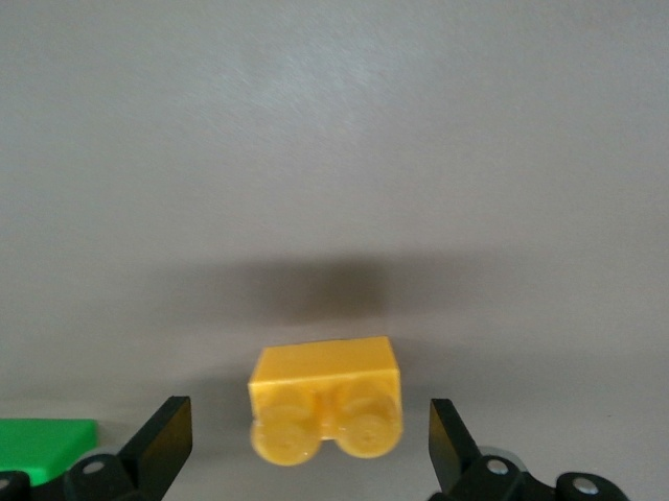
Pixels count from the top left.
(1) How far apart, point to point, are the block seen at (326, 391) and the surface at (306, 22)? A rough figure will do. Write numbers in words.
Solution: Sixteen centimetres
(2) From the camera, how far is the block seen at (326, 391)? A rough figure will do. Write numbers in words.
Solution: Seventeen centimetres
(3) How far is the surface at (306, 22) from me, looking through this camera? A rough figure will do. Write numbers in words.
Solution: Eighteen centimetres
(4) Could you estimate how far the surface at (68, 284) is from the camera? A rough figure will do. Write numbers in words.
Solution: Twenty centimetres
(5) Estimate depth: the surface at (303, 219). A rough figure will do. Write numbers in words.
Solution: Nineteen centimetres
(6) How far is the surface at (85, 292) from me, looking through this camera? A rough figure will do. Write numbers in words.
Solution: Twenty centimetres
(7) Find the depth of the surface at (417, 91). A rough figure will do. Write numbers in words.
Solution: Eighteen centimetres
